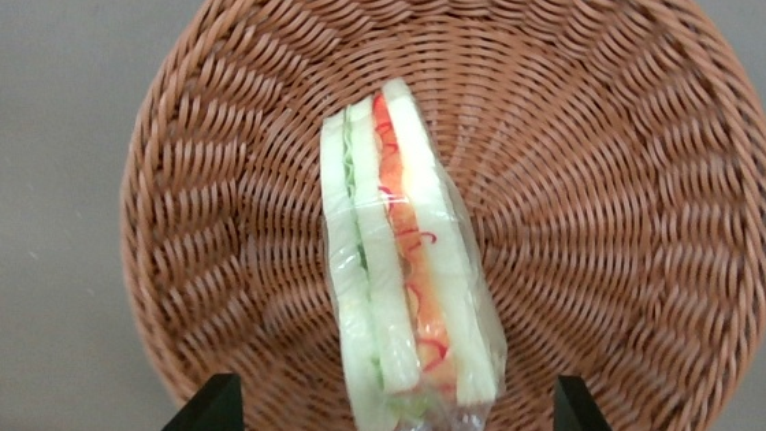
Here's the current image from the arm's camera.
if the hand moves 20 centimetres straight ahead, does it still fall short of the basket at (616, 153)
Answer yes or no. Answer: no
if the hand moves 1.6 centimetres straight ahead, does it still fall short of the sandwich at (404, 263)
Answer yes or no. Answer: yes
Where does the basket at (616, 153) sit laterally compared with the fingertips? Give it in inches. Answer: right: 4.0
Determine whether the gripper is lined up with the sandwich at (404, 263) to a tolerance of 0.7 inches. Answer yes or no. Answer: no
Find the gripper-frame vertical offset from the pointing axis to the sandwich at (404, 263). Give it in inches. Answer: up: 1.2
